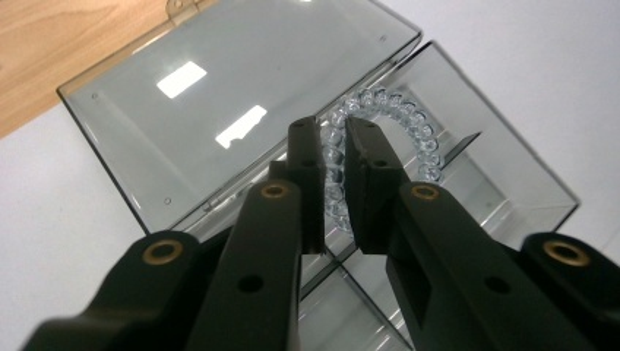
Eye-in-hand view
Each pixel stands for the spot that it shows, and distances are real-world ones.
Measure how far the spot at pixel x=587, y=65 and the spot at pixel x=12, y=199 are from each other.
About 0.401 meters
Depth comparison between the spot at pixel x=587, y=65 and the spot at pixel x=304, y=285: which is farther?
The spot at pixel x=587, y=65
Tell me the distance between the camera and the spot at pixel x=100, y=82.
About 0.194 meters
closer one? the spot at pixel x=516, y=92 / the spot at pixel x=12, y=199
The spot at pixel x=12, y=199
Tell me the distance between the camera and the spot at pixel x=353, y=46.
About 0.220 meters
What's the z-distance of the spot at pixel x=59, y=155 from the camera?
About 0.185 meters
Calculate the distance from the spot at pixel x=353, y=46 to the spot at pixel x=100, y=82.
About 0.165 meters
